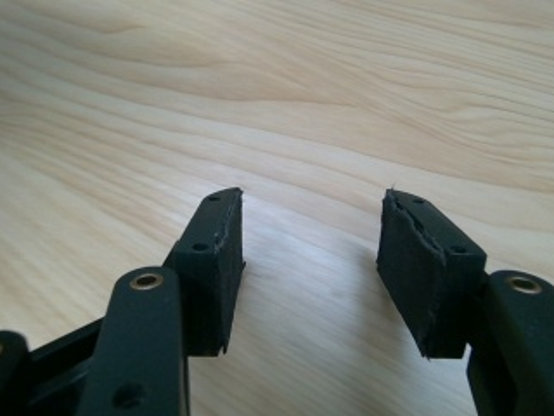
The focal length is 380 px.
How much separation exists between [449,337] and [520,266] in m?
0.055

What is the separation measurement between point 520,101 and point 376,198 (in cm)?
7.8

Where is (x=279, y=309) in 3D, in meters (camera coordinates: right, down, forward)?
(0.001, 0.028, 0.105)

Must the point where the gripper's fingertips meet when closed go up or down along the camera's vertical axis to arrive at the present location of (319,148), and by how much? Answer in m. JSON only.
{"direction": "up", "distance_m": 0.030}

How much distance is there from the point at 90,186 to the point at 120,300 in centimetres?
7.5

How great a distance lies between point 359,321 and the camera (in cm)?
10.3

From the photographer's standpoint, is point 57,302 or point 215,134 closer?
point 57,302

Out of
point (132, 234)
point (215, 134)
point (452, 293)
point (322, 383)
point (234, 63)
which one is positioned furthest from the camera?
point (234, 63)

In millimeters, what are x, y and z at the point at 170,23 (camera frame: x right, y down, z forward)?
(-50, -86, 175)

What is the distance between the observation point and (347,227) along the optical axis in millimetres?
118

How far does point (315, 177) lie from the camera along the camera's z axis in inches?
5.05

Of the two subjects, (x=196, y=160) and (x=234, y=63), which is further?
(x=234, y=63)

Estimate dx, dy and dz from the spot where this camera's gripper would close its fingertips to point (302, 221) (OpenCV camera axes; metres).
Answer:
(-0.002, -0.004, 0.007)

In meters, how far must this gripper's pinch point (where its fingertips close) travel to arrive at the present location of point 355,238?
0.015

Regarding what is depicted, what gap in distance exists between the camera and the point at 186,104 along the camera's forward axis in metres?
0.147

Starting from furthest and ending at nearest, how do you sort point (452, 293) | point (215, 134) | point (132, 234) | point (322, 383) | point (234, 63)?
1. point (234, 63)
2. point (215, 134)
3. point (132, 234)
4. point (322, 383)
5. point (452, 293)

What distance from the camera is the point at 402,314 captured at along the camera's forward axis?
0.310ft

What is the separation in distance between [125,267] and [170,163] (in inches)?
1.56

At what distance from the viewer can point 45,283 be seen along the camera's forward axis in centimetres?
10.8

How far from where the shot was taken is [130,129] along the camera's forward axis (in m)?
0.140

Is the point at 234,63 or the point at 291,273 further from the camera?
the point at 234,63

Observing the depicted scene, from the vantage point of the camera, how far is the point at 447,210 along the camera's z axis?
121 millimetres

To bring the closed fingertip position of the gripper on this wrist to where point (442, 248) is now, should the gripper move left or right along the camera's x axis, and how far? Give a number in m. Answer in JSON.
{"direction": "right", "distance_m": 0.021}

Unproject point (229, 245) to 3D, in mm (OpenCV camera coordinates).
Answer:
(-10, 8, 83)

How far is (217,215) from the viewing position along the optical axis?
85 millimetres

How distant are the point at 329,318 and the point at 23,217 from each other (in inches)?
3.97
